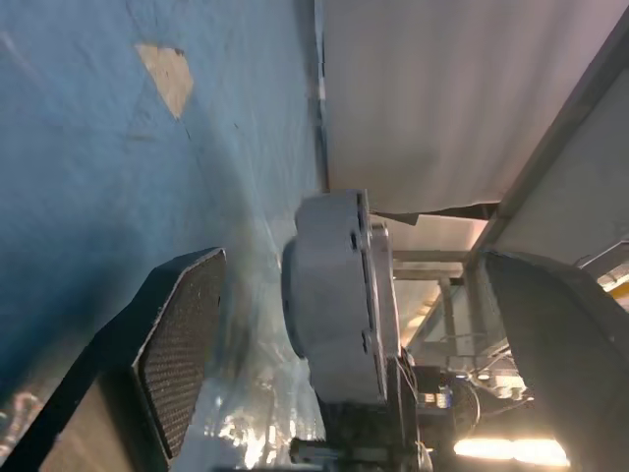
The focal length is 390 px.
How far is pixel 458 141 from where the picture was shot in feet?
2.531

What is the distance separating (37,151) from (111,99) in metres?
0.029

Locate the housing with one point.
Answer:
(335, 284)

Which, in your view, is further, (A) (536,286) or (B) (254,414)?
(B) (254,414)

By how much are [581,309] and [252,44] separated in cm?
22.6

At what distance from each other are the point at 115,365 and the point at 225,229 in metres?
0.125

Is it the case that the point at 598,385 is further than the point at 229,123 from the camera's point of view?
No

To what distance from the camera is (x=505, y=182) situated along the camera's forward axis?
0.843m

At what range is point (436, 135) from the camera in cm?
76.3

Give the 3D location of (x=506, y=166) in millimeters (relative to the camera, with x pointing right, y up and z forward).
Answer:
(404, 151, 808)

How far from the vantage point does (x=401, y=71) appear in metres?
0.653

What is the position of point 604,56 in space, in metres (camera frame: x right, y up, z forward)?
(0.443, 0.278, 0.582)

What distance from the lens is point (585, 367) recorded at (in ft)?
0.217

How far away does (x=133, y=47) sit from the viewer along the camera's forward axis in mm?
105

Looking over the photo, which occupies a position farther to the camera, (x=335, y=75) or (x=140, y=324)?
(x=335, y=75)

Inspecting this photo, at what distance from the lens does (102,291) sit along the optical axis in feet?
0.298

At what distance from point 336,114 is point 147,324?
725mm

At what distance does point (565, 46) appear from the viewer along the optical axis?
0.591 meters
